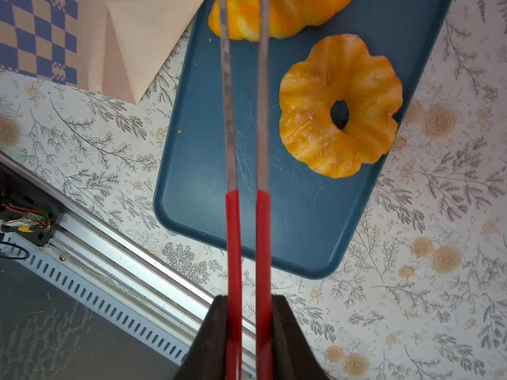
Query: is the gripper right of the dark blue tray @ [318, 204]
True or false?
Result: false
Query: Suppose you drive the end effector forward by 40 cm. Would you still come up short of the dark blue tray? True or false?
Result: false
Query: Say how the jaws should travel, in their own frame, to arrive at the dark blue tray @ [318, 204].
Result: right by 9.9 cm, then down by 6.1 cm, then forward by 19.6 cm
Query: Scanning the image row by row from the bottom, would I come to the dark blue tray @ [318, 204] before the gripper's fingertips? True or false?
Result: false
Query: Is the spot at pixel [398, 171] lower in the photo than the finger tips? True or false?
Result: false
